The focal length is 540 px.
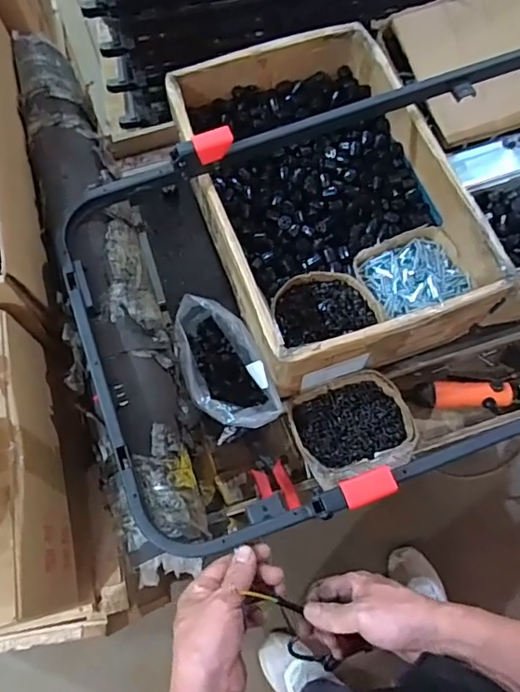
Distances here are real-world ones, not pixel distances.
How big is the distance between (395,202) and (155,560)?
2.129ft

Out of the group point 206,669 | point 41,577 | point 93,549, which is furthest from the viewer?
point 93,549

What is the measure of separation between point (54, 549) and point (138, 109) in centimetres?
155.3

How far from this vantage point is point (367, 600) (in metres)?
0.56

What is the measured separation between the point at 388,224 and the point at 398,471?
0.45 meters

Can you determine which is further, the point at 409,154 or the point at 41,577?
the point at 409,154

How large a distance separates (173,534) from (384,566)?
0.91 meters

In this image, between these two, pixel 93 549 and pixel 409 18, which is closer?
pixel 93 549

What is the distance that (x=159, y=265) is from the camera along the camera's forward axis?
96.1cm

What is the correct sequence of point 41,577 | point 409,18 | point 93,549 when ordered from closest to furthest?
point 41,577 → point 93,549 → point 409,18

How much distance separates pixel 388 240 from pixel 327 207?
112 mm

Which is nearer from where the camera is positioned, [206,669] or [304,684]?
[206,669]

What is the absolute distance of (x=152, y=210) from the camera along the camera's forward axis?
98.8 centimetres

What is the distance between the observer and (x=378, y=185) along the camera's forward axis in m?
0.91

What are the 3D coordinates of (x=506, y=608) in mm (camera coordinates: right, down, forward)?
(598, 640, 1388)

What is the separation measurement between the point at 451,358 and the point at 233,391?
368 millimetres

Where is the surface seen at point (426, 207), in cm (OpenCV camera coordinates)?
(26.7, -22.4, 88.5)

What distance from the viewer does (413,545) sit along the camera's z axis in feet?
4.53

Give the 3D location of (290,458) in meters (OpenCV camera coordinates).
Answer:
(0.047, 0.177, 0.869)

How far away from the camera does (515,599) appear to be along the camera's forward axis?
1.40 meters

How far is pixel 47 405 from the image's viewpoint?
27.55 inches

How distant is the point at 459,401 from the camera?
2.856 feet

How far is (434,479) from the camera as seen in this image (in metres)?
1.43
